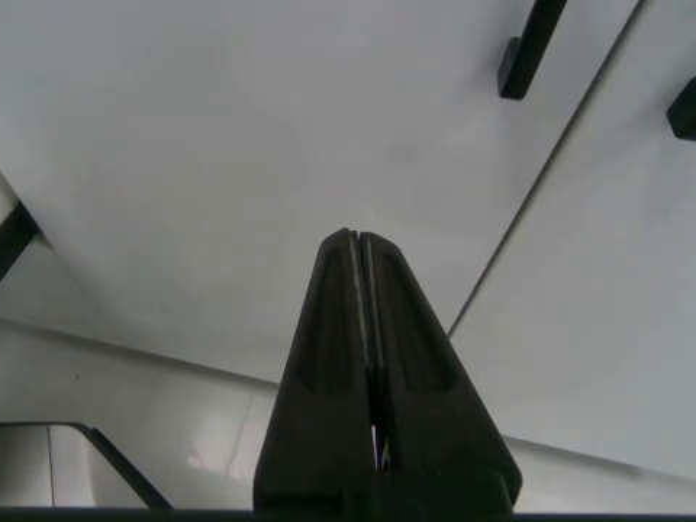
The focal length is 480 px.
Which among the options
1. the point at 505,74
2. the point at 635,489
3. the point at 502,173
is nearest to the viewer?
the point at 505,74

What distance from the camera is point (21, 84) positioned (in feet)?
0.949

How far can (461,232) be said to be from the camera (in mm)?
304

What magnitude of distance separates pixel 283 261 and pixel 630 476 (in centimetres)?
52.2

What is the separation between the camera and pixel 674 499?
585mm

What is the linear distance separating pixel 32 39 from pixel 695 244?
0.390 meters

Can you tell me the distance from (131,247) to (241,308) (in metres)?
0.113

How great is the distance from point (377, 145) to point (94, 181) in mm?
221

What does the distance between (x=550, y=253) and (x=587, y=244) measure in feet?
0.070

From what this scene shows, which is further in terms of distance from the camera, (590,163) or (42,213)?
(42,213)

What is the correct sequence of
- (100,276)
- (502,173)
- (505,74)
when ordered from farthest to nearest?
(100,276)
(502,173)
(505,74)

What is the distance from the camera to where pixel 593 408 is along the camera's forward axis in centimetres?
44.2

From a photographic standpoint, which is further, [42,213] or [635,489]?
[635,489]

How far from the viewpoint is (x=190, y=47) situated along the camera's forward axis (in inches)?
9.58

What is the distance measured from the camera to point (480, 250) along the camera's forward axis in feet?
1.023

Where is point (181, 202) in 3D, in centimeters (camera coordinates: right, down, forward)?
(-12.2, -4.3, 34.1)

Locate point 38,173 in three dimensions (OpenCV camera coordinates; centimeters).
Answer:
(-24.1, -6.8, 35.4)

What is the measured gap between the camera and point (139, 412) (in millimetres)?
620

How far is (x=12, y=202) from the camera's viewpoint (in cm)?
39.4

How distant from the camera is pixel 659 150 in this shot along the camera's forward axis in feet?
0.748

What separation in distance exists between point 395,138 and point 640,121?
0.113 meters

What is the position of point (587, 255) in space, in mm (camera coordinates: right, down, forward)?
(143, -3, 292)
